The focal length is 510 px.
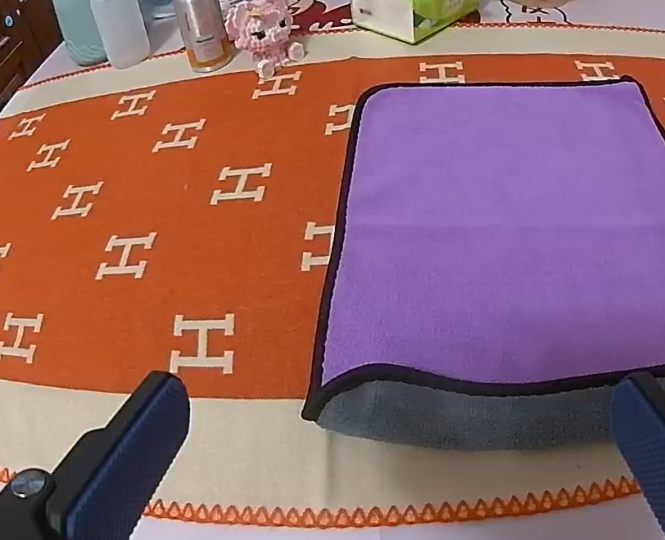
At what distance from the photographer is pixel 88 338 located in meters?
0.348

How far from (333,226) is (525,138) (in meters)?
0.182

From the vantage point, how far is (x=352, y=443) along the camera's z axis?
0.917ft

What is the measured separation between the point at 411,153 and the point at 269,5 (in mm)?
238

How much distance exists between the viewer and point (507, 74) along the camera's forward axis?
467 mm

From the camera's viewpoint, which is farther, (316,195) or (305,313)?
(316,195)

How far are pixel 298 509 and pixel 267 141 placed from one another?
0.315 m

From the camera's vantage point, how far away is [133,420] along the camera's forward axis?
95 millimetres

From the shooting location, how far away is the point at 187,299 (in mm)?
356

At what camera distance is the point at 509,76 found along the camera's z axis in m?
0.464

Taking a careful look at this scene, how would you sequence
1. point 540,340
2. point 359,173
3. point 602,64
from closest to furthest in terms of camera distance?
point 540,340, point 359,173, point 602,64

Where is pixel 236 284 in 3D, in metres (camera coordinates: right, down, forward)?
(-0.069, 0.011, 0.358)

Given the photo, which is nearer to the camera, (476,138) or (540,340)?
(540,340)

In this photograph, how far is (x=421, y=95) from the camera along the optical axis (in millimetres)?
448

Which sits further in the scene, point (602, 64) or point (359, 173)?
point (602, 64)

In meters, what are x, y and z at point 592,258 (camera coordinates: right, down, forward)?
(0.181, -0.006, 0.320)

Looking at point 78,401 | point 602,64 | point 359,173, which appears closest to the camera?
point 78,401

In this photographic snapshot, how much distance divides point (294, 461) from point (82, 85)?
1.850 ft

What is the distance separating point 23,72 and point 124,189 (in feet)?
4.873

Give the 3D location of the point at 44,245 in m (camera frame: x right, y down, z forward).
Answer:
(-0.268, -0.018, 0.413)

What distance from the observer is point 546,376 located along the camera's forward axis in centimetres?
27.9

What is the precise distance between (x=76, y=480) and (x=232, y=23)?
49.6 centimetres

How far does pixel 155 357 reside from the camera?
332mm
